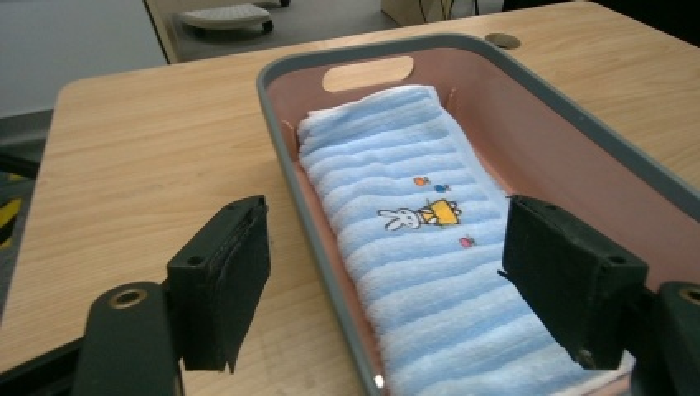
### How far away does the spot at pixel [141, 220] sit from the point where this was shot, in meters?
0.275

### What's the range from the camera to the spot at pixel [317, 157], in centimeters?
29.3

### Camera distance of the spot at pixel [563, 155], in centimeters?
24.7

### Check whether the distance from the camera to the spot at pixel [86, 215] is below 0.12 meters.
no

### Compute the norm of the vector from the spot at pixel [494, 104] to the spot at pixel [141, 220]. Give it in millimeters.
298

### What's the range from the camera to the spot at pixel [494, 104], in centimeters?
29.7

